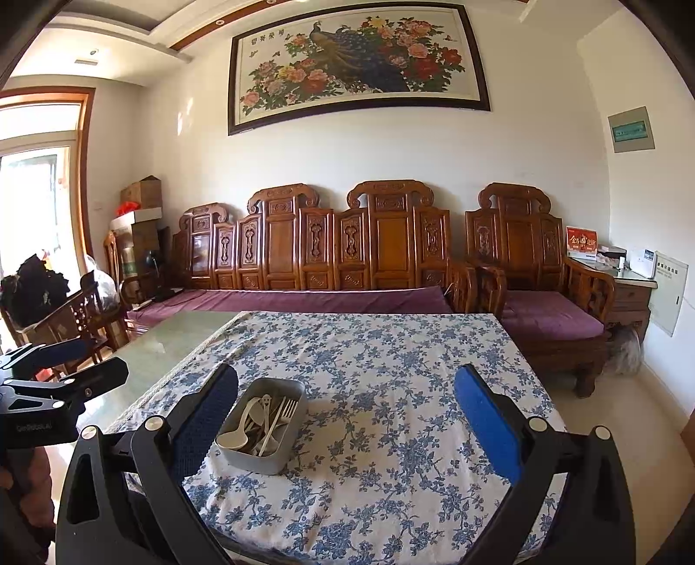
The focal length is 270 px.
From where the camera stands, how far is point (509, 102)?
1158mm

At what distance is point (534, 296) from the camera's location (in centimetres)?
121.6

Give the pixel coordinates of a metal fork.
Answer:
(288,409)

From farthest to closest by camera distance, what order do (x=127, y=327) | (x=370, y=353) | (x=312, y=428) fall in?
(x=127, y=327) → (x=370, y=353) → (x=312, y=428)

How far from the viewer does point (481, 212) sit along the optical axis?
1.402 meters

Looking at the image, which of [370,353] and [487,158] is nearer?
[370,353]

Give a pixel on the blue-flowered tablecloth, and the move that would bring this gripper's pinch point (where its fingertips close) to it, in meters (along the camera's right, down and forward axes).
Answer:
[391, 348], offset (0.126, 0.117, 0.602)

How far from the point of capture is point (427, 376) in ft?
1.954

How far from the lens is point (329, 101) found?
1.401 m

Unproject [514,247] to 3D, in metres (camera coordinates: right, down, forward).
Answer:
(1.012, -0.279, 1.369)

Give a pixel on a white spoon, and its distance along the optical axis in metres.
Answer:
[237, 435], 0.398 metres

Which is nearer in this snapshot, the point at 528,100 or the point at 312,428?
the point at 312,428

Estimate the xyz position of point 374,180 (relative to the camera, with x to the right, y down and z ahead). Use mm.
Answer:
(172, -693, 1532)

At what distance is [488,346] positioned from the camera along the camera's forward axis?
2.238 feet

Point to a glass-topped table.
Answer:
(174,343)

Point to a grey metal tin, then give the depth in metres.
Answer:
[250,461], 0.344 metres

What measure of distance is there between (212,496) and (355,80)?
1.993m

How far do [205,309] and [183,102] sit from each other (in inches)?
72.68

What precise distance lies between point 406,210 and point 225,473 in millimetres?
1507

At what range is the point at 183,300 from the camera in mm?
1594

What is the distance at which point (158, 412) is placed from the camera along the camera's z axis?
0.472m

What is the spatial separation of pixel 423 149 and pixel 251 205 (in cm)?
119.1
